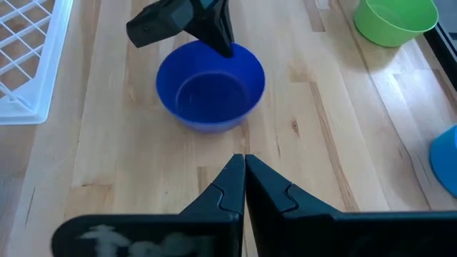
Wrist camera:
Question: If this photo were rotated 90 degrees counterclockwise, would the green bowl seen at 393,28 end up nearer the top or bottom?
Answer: top

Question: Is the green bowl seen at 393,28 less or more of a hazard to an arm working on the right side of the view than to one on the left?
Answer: more

